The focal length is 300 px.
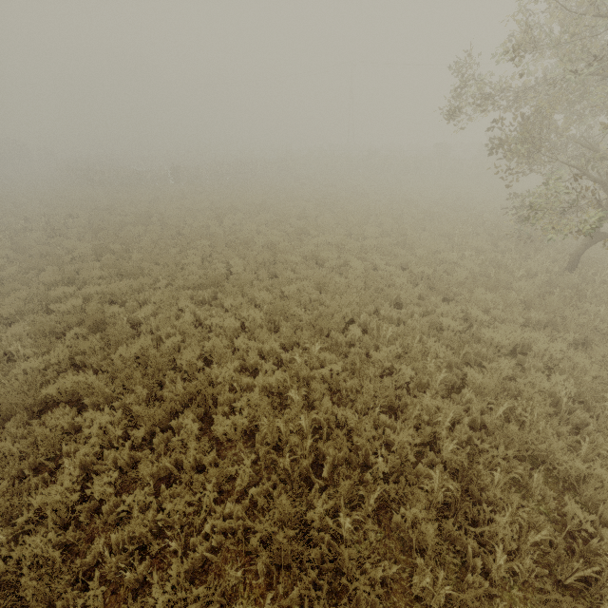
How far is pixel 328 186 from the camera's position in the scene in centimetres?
2422

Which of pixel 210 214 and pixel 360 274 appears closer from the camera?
pixel 360 274

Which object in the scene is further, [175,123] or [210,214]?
[175,123]

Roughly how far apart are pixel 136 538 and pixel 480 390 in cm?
615

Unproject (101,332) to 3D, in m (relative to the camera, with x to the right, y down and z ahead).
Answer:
(-5.49, 0.76, 8.23)

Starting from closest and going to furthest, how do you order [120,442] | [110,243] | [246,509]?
1. [246,509]
2. [120,442]
3. [110,243]

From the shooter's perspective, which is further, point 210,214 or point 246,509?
point 210,214

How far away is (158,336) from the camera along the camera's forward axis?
310 inches

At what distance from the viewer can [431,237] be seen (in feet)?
46.4

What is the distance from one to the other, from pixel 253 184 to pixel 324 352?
2230 centimetres

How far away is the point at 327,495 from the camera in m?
4.27

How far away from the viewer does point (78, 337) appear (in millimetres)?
8258

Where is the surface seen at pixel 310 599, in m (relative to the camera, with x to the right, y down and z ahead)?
(0.07, 3.53, 3.63)

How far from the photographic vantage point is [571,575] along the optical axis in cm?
360

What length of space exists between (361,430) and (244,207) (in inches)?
667

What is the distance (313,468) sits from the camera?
197 inches

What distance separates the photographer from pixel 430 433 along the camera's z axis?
5.21 m

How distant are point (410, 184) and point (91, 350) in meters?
23.9

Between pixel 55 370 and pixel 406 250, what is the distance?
1167cm

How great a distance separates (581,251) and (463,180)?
1868 centimetres

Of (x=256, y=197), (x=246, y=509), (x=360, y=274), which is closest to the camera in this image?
(x=246, y=509)

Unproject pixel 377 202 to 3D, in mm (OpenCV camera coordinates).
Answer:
(4704, -6464, 19422)

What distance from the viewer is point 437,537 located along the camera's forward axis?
3773 mm
